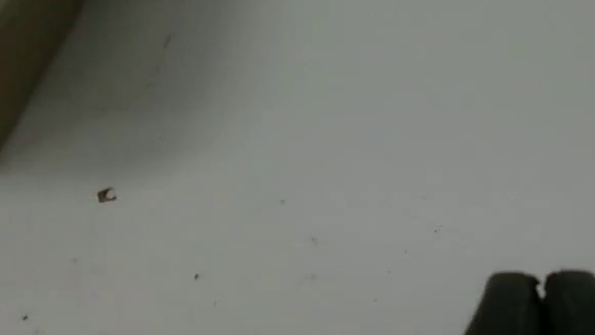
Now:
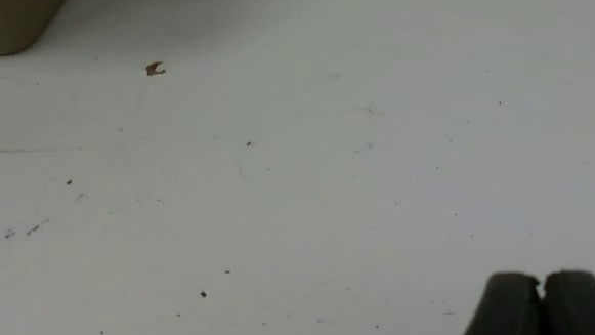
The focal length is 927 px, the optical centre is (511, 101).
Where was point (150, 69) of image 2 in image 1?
[101, 195]
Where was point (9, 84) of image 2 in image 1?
out of view
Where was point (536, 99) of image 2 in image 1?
[468, 227]
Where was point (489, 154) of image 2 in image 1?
[424, 285]
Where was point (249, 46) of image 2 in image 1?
[197, 170]
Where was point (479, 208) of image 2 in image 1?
out of view
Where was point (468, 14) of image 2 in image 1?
[407, 136]
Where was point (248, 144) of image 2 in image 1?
[196, 276]
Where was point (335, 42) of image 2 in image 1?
[280, 166]
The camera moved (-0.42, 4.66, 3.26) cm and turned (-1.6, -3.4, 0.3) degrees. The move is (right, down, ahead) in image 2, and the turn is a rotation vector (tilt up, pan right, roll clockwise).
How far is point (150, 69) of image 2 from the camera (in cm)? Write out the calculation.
In image 1: (101, 195)
Lens distortion: small
With the camera's turn undone = (101, 195) rotated by (1.6, 3.4, -0.3) degrees = (166, 169)
Shift in y = 169 − 69 = 100 px
Pixels from centre = 169 − 101 = 68 px
Depth = (focal length × move down − pixels from centre × move ahead) / shift = (927 × 4.66 − 68 × 3.26) / 100 = (4319.82 − 221.68) / 100 = 4098.14 / 100 = 41.0 cm
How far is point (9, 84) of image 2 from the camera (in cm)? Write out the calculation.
In image 1: out of view, so can't triangulate
Depth by eye ≈ 40.5 cm
